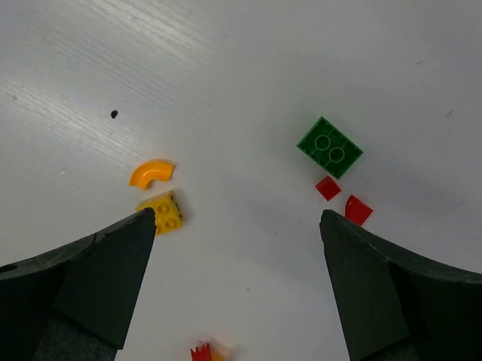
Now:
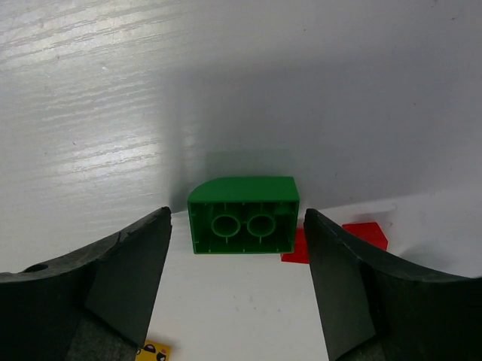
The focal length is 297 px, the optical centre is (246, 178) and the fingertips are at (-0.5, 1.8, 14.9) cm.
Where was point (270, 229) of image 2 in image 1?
[341, 158]
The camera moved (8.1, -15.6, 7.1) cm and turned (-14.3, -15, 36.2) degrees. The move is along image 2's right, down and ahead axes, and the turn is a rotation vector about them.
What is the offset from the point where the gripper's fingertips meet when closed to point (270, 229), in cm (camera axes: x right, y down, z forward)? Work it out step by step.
In image 1: (341, 158)
Lens distortion: small
Without the rotation = (341, 158) rotated by (14.3, 15, -36.2) degrees = (379, -14)
Parallax in y = -14 - 229 = -243 px
Pixels from centre = -14 - 178 = -192 px
Depth = (focal length * move down - pixels from centre * move ahead) / parallax = (297 * (-15.6) - (-192) * 7.1) / (-243) = (-4633.2 - (-1363.2)) / (-243) = -3270 / (-243) = 13.5 cm
Right of the camera = (x - centre x) * depth / focal length = (270 - 246) * 13.5 / 297 = 1.1 cm
Down from the camera = (y - centre y) * depth / focal length = (229 - 178) * 13.5 / 297 = 2.3 cm
Offset = (right, down, depth) - fingertips = (1.1, 2.3, 13.5) - (-0.5, 1.8, 14.9) = (1.6, 0.5, -1.4) cm
Between the fingers? yes
